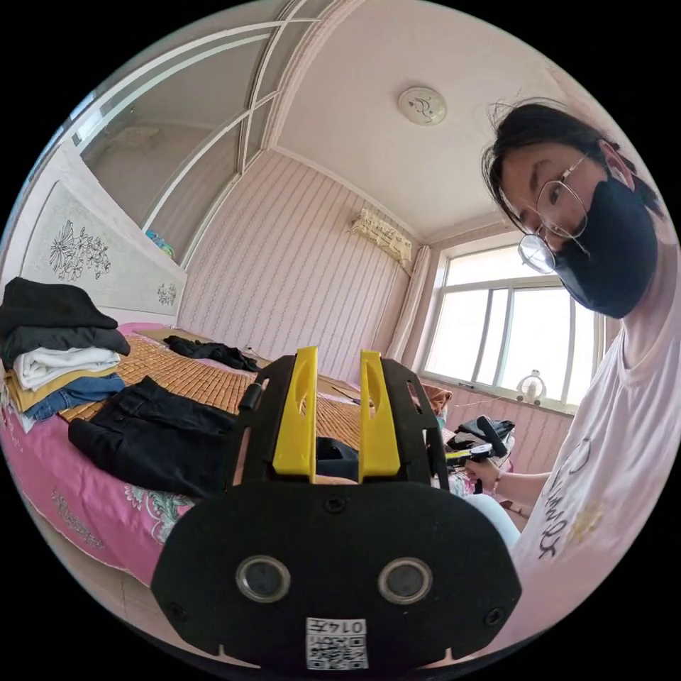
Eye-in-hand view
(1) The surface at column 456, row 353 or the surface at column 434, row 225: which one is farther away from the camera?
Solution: the surface at column 434, row 225
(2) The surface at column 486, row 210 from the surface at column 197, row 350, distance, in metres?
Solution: 4.42 meters
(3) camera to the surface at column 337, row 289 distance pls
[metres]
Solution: 3.09 meters
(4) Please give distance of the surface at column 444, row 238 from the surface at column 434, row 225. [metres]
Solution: 0.32 meters
